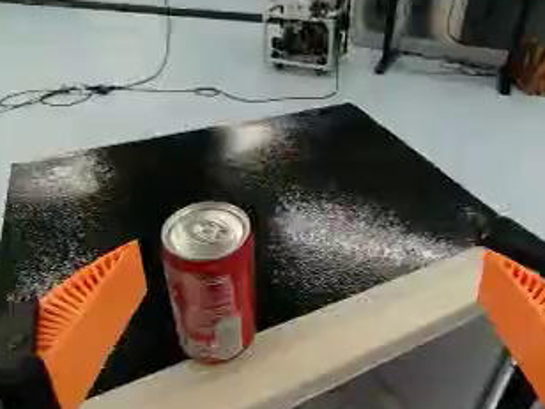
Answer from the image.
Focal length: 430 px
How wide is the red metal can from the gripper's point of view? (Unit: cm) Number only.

5.4

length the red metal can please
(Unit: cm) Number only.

11.3

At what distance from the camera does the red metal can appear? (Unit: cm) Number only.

26.4

